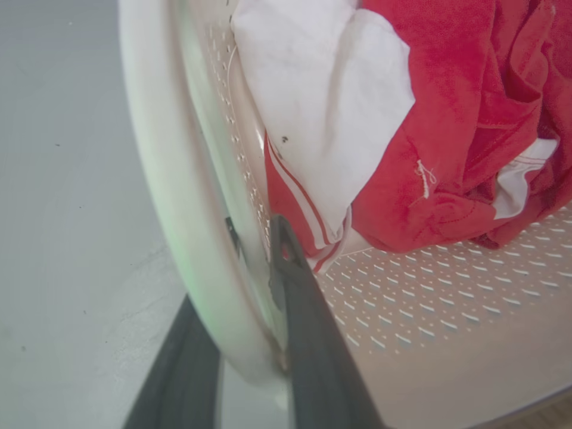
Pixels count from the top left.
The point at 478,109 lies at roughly 18.5 centimeters from the camera.
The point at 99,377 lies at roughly 24.0 centimeters from the camera.
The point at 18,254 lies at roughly 21.6 centimeters from the camera.
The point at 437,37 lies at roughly 17.8 centimeters from the camera.
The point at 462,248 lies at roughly 22.2 centimeters from the camera.
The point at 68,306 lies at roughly 22.7 centimeters from the camera.
